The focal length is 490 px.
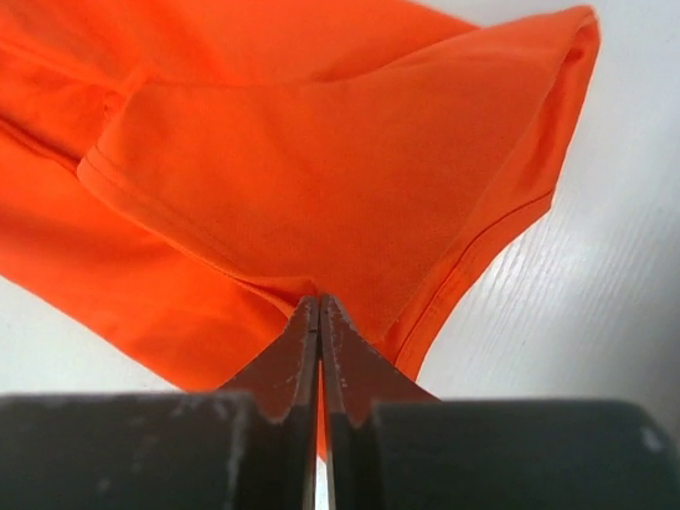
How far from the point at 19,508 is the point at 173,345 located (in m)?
0.267

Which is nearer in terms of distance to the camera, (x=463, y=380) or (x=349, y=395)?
(x=349, y=395)

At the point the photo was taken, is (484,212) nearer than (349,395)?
No

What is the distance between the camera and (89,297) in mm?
286

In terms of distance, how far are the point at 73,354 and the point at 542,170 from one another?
1.006ft

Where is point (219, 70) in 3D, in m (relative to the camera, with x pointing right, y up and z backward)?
(-0.066, 0.100, -0.257)

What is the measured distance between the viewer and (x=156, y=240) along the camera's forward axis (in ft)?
0.917

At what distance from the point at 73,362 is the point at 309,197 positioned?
20.2cm

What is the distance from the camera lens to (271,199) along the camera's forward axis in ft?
0.826

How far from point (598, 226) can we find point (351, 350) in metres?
0.200

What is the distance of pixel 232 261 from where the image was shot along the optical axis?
0.254 meters

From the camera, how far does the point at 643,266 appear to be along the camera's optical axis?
247mm

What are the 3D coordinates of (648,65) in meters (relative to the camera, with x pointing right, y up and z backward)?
(0.151, 0.093, -0.238)

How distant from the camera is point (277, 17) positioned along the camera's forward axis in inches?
9.93

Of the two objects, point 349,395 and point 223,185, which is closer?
point 349,395

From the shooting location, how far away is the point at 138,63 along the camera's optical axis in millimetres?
260

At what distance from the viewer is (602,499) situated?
3.0cm

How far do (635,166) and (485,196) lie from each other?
0.080 metres

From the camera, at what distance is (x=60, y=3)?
0.857 ft

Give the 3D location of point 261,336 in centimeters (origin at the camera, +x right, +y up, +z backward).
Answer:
(-4.5, -4.7, -27.3)

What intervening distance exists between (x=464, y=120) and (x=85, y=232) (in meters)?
0.227
